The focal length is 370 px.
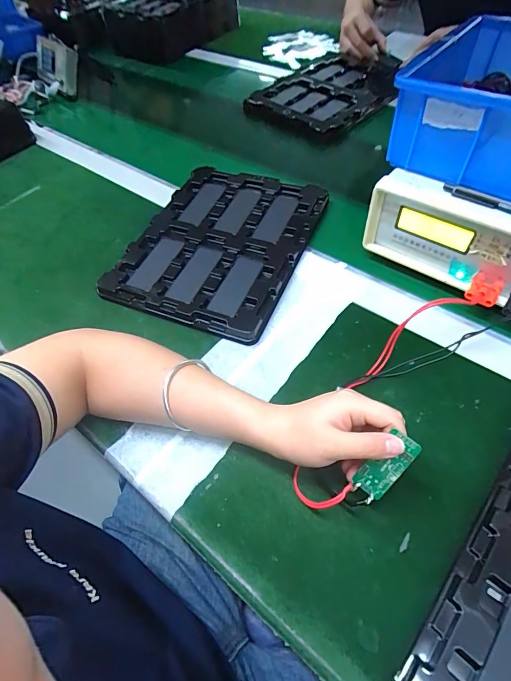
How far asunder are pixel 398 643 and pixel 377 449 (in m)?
0.134

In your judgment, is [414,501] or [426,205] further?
[426,205]

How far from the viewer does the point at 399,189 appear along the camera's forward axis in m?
0.396

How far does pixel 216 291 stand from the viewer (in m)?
0.448

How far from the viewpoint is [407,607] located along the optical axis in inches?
10.54

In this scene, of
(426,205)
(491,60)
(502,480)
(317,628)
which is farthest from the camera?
(491,60)

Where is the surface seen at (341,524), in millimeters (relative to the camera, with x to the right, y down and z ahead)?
(71, 152, 301)

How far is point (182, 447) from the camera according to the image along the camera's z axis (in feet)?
1.145

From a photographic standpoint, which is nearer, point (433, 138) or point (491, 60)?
point (433, 138)

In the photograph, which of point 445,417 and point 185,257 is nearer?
point 445,417

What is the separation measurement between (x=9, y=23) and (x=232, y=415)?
1.147 m

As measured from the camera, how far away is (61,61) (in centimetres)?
75.0

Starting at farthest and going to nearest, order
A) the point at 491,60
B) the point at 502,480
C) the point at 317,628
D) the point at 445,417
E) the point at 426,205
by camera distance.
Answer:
the point at 491,60 > the point at 426,205 > the point at 445,417 > the point at 502,480 > the point at 317,628

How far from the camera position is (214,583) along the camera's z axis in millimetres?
494

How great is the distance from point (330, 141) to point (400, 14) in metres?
0.590

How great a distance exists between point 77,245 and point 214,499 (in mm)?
411

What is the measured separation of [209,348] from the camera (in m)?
0.418

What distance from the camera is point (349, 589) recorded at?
0.276m

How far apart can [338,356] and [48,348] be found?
286 mm

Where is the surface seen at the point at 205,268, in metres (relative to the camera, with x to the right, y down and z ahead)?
(-0.065, -0.092, 0.468)

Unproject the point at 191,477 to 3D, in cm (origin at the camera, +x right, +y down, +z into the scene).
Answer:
(-5.8, 12.5, 33.1)

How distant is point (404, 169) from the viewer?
404 mm

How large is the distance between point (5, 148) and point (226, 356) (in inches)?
24.65
